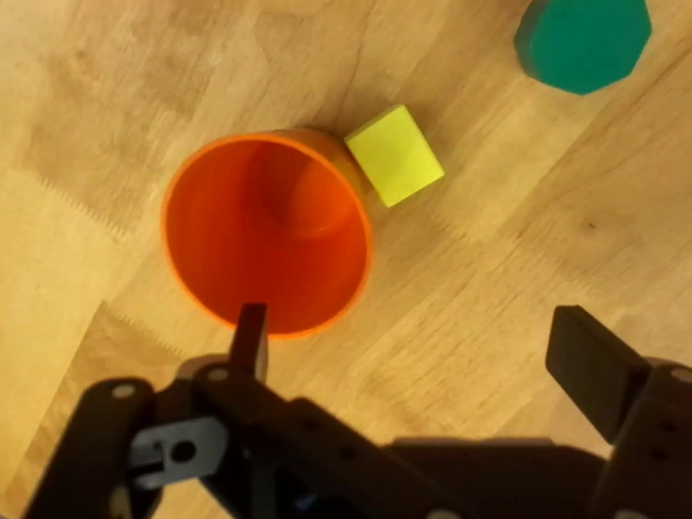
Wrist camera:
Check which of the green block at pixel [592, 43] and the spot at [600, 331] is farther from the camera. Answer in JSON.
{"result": "green block at pixel [592, 43]"}
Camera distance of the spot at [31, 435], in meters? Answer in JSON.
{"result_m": 0.360}
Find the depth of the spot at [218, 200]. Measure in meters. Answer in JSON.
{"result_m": 0.226}
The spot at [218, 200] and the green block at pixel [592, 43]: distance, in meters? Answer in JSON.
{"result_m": 0.154}
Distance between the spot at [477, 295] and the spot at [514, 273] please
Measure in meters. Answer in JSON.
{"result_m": 0.021}
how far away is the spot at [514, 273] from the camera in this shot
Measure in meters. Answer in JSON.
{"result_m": 0.270}
